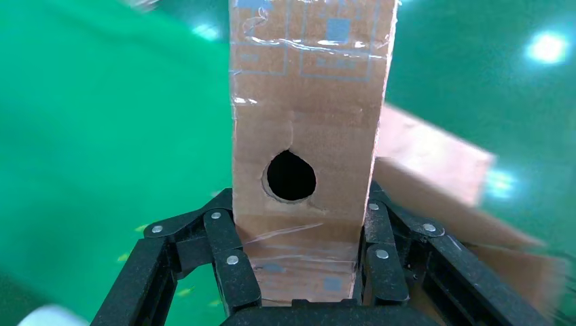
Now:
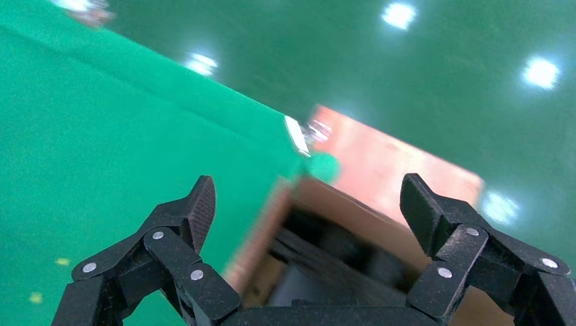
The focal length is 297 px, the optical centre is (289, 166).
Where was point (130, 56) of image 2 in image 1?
[173, 20]
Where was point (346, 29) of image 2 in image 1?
hidden
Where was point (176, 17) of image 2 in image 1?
out of view
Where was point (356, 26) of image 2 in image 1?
out of view
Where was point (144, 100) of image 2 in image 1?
[191, 65]
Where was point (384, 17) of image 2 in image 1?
out of view
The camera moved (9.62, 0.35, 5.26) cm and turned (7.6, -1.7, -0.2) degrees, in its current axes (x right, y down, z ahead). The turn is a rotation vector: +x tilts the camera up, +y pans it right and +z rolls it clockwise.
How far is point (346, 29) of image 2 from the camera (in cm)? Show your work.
In image 1: hidden, so can't triangulate
Estimated depth ≈ 56.9 cm
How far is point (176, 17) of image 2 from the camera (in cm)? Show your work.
In image 1: out of view, so can't triangulate
Estimated depth ≈ 58.4 cm
